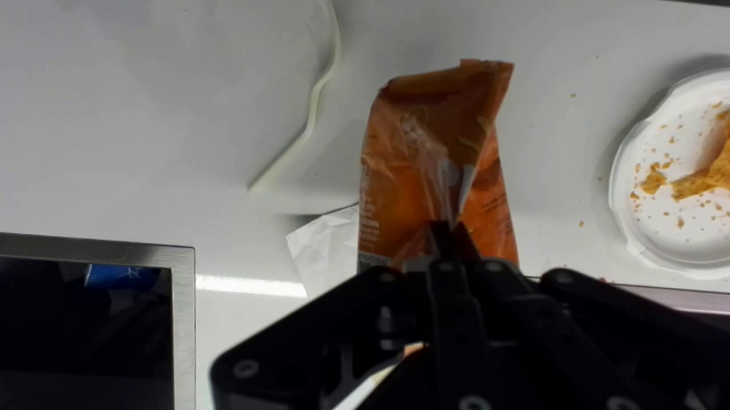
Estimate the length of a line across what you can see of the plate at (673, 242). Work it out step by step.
Physical size ≈ 12.5 cm
Edge pixels: (669, 89), (669, 262)
Size in the image = 262 - 89 = 173 px
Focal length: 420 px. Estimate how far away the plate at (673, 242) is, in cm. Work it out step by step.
Depth = focal length * physical size / size in the image = 420 * 12.5 / 173 = 30.3 cm
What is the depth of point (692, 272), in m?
0.31
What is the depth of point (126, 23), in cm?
27.7
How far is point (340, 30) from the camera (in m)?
0.28
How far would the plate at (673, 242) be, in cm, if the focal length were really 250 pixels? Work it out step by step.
Depth = focal length * physical size / size in the image = 250 * 12.5 / 173 = 18.1 cm
